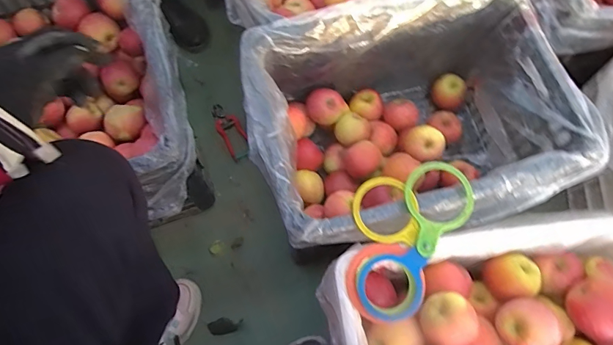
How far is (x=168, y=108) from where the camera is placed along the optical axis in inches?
25.20

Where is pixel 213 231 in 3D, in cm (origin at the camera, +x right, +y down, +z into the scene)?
(-19.1, 12.2, 87.0)

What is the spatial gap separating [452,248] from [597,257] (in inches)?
9.91

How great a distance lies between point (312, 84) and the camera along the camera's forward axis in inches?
32.16

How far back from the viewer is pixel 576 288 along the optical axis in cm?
61.1

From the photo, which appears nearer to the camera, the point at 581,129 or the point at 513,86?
the point at 581,129

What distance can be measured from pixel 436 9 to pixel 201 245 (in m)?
0.63

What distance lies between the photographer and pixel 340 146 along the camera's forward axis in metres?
0.85

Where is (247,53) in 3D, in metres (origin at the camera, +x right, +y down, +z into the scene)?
(-0.093, -0.189, 0.667)

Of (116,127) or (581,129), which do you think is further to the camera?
(116,127)

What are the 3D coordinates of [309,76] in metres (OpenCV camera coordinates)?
(0.005, -0.181, 0.795)

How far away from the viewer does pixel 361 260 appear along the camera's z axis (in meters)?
0.58

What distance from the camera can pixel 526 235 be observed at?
0.61 meters

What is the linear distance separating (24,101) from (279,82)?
465 millimetres

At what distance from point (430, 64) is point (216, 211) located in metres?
0.54

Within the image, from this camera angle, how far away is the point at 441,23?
0.76 metres

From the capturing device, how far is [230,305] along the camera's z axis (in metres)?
0.81

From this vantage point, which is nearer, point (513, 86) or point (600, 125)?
point (600, 125)

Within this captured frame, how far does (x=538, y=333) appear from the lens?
564mm

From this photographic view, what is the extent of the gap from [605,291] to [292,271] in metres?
0.51

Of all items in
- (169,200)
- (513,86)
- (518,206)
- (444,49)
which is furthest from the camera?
(444,49)

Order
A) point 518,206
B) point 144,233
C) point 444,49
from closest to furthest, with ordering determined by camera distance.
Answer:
point 144,233, point 518,206, point 444,49

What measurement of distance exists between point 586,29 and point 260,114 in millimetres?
600
